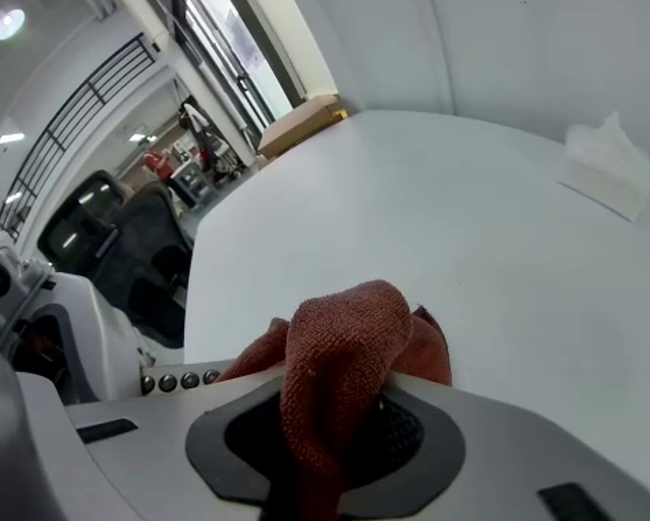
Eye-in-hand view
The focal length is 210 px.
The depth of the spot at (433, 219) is 19.7 cm.
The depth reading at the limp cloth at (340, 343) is 6.5 cm.
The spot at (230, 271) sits 29.4 cm from the camera.
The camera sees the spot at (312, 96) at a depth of 126.0 cm.
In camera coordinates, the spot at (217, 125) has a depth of 307.1 cm.
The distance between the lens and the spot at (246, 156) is 353.2 cm.
